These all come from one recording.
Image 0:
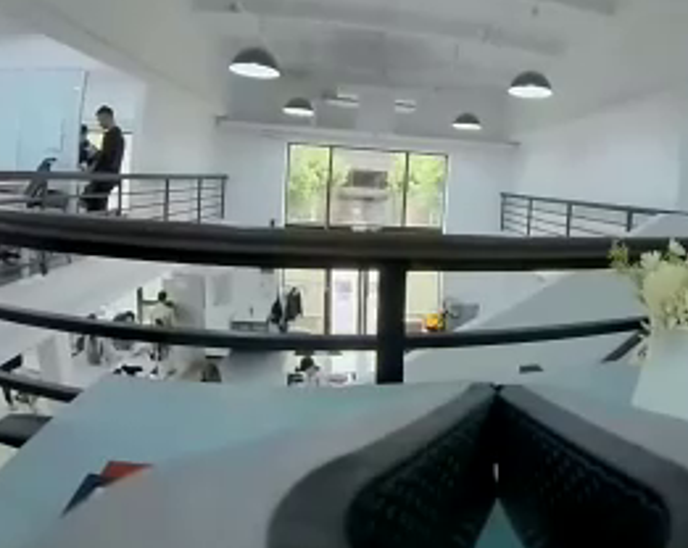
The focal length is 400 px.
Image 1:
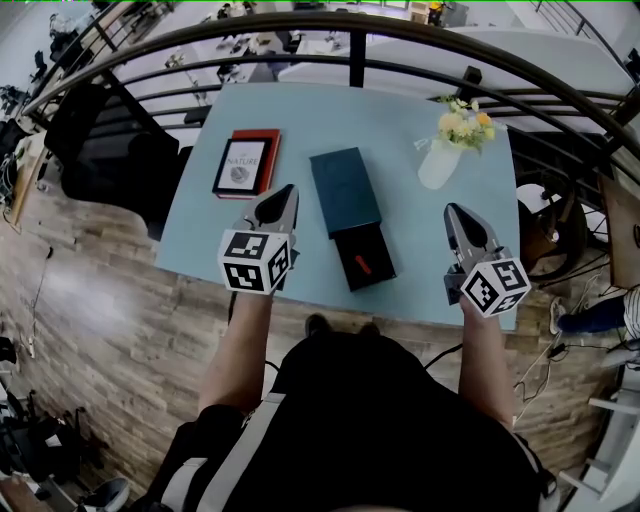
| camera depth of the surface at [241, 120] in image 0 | 629 centimeters |
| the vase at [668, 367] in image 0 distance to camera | 37 centimeters |
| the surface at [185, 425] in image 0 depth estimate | 64 centimeters |
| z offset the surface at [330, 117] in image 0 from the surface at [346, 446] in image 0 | 609 centimeters |
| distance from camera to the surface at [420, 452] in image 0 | 8 centimeters |
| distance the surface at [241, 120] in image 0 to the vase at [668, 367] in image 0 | 677 centimeters |
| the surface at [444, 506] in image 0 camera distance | 8 centimeters |
